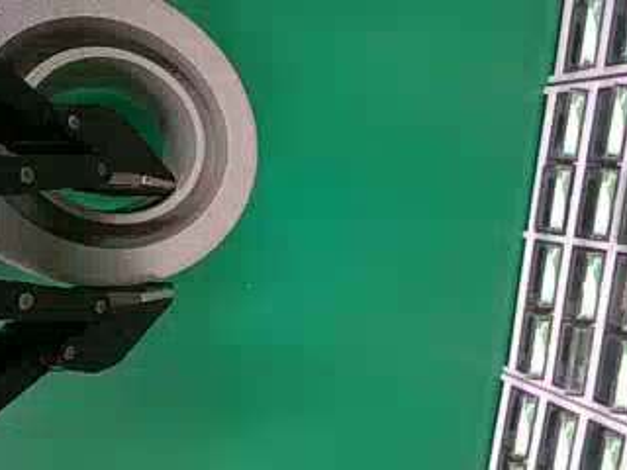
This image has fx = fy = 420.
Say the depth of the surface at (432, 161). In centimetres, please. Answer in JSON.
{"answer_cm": 36.5}

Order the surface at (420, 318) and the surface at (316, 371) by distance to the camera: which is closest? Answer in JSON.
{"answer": "surface at (316, 371)"}

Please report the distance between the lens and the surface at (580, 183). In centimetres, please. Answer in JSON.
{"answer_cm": 41.3}

